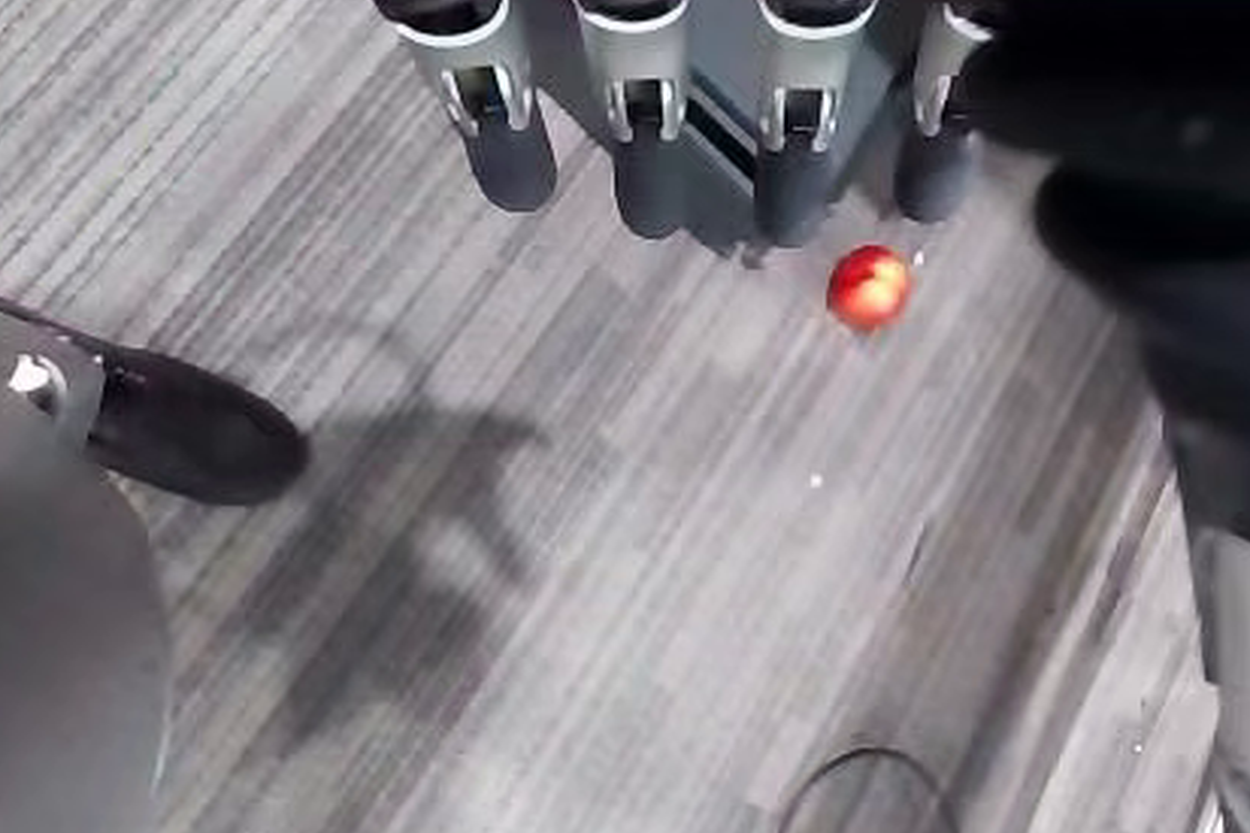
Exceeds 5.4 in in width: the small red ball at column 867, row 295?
no
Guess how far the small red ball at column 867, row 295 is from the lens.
69 cm or so.
